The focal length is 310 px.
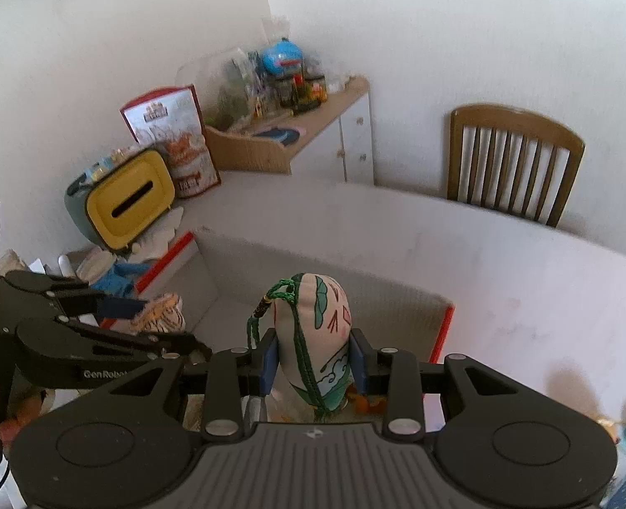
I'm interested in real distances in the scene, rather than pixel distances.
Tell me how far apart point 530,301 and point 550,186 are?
0.76 m

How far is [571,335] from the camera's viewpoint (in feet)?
0.87

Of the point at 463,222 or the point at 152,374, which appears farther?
the point at 463,222

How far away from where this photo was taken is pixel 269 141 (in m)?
0.58

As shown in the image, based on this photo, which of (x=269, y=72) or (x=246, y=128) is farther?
(x=269, y=72)

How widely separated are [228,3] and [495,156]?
0.98 metres

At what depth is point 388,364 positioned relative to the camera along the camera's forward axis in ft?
0.31

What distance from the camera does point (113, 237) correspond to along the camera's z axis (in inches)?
17.96

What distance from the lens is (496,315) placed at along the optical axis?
12.21 inches

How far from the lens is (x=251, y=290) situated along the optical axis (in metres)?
0.35

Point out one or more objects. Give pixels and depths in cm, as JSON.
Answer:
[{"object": "tasselled sachet", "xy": [317, 326], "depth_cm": 11.7}]

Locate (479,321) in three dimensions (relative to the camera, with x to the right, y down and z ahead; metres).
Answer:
(0.188, 0.075, 0.310)

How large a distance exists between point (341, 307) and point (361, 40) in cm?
106.0

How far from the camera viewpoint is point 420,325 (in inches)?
9.47

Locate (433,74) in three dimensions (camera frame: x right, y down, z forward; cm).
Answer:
(39.3, -59.2, 84.4)

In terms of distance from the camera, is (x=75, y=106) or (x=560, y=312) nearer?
(x=560, y=312)

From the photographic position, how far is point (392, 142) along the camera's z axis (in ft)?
3.57

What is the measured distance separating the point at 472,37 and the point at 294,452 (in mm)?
1077
